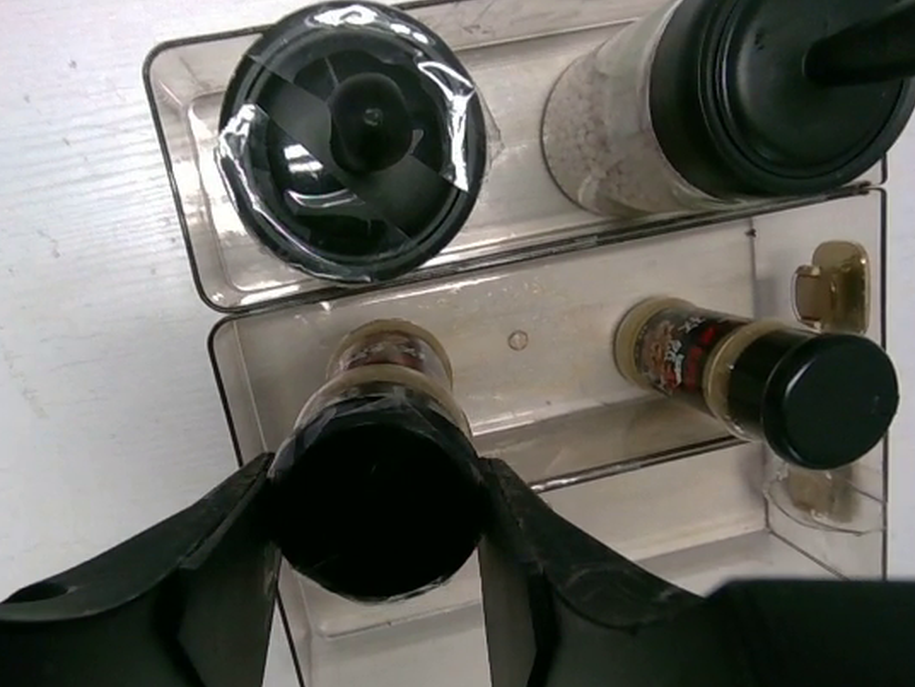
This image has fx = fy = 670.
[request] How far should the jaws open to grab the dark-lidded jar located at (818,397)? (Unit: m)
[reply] approx. 0.038 m
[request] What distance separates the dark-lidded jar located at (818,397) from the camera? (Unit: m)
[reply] approx. 0.187 m
